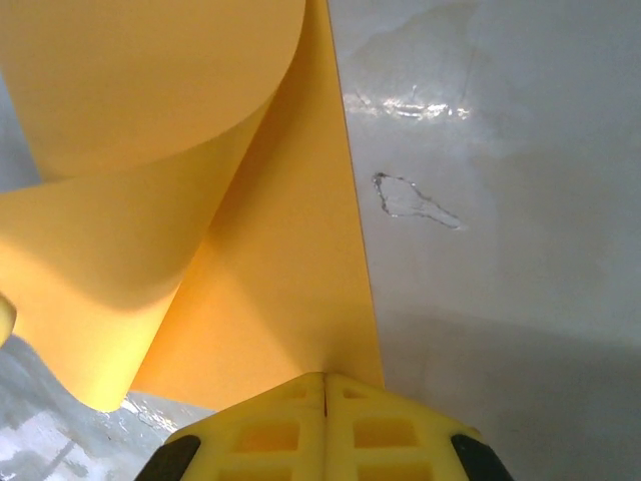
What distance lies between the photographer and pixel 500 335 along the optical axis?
0.231ft

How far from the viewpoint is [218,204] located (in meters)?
0.086

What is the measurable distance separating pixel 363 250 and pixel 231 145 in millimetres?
32

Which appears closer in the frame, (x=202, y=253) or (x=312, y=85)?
(x=312, y=85)

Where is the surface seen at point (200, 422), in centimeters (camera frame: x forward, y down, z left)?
(6.8, 3.1, 2.1)

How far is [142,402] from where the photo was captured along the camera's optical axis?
136 mm

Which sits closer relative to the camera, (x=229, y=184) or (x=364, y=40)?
(x=364, y=40)

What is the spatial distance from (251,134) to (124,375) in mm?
69

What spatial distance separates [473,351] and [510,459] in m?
0.025

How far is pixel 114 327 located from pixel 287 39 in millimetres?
68

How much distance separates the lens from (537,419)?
72mm

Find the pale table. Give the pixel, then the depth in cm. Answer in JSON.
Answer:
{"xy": [501, 200], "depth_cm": 6.3}

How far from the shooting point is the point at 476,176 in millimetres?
64

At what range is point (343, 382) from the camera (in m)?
0.083

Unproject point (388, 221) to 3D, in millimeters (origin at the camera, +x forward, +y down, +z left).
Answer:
(73, -4, -13)

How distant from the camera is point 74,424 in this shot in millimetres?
168

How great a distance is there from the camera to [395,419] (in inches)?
2.76
